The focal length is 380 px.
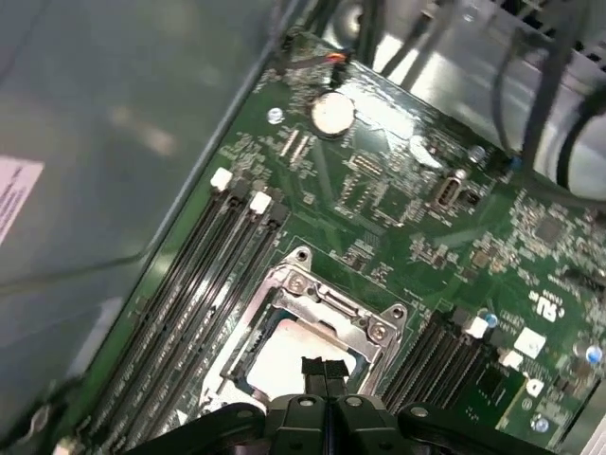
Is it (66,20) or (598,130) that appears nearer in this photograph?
(66,20)

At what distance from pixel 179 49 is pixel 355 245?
0.387ft

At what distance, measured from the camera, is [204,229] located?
0.185 meters

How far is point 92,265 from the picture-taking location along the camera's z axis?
0.451ft

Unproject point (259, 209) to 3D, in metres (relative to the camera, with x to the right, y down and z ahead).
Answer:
(-0.020, -0.011, 0.171)

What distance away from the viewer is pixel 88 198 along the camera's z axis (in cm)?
11.0

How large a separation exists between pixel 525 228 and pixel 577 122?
6.5 cm

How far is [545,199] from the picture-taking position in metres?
0.188

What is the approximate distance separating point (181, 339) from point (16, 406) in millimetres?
69

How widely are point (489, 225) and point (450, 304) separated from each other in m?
0.045

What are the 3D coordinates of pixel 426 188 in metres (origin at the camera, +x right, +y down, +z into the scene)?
(0.062, -0.022, 0.188)

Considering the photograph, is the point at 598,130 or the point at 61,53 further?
the point at 598,130

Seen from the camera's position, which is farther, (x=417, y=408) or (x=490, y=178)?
(x=490, y=178)

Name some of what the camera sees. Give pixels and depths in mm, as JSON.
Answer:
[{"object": "cpu", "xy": [285, 355], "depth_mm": 183}]

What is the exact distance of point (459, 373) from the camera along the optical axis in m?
0.188

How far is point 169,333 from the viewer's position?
0.189m

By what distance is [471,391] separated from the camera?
18.3 centimetres

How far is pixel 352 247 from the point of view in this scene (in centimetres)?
18.9
